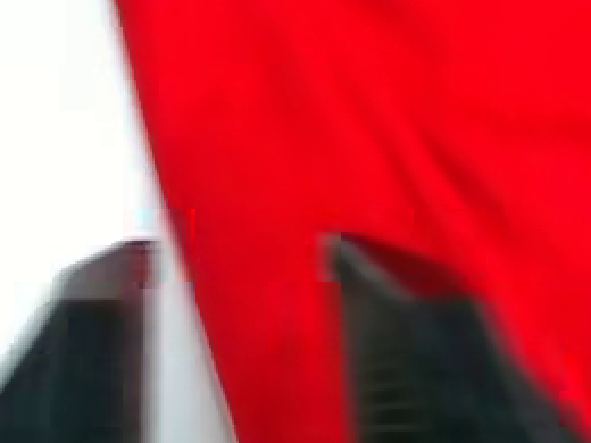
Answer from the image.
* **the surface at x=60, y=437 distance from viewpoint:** 6.5cm
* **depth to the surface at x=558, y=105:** 16.2cm
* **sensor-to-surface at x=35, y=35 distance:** 17.5cm
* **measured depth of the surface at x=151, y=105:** 16.3cm
